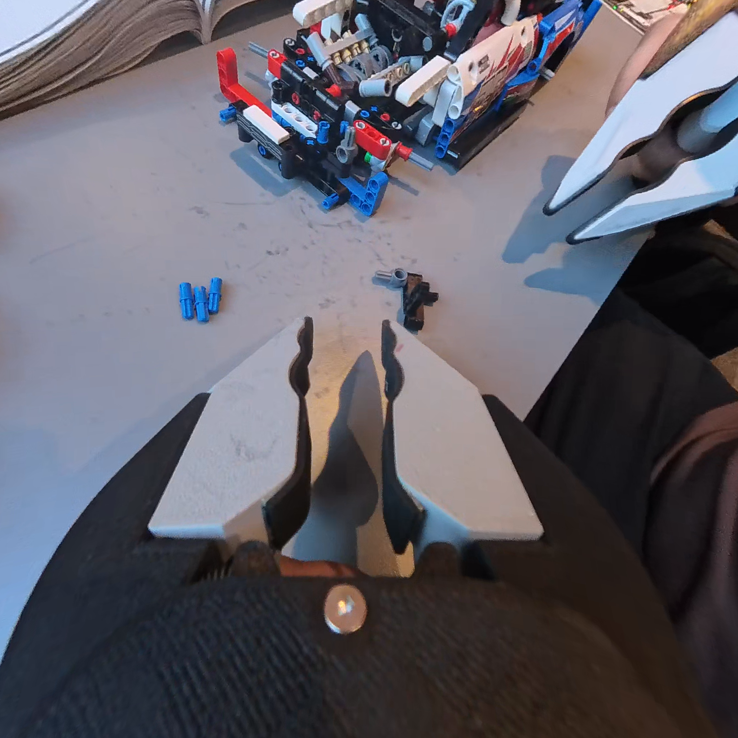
**Question:** Any idea how far the grey connector at [400, 276] is from the surface at [99, 75]?
**Answer:** ~0.199 m

**Question:** Say the depth of the grey table at [81, 229].
**Answer:** ~0.154 m

**Question:** From the camera's point of view, which is nearer: the surface at [659, 377] or the open instruction book at [58, 18]?
**Answer:** the open instruction book at [58, 18]

**Question:** Range to the surface at [600, 227]?
**Answer:** ~0.182 m

**Question:** Say the depth of the surface at [471, 146].
**Answer:** ~0.225 m

**Question:** how far away is the grey connector at [400, 276] from the camera in this shot
**Answer:** ~0.185 m

